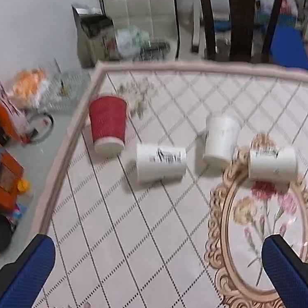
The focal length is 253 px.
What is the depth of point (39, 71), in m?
0.668
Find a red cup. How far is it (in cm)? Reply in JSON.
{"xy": [106, 124], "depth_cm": 49.2}
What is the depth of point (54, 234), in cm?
44.9
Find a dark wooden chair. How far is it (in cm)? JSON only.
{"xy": [241, 7], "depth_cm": 99.0}
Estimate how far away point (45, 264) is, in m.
0.102
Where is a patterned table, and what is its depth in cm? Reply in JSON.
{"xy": [155, 245], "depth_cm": 41.9}
